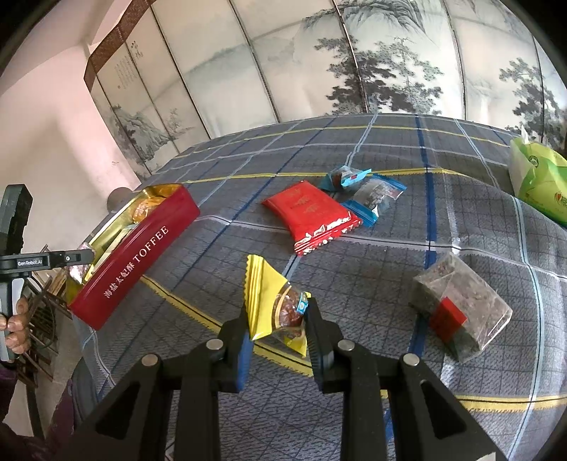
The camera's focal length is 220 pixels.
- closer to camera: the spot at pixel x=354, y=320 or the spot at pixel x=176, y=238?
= spot at pixel x=354, y=320
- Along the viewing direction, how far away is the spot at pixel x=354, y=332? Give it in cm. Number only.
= 12.0
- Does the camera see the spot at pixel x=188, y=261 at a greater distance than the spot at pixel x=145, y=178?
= no
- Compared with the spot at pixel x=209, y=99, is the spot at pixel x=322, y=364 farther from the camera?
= no
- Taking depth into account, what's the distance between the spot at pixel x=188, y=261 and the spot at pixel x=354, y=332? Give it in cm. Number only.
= 18.1
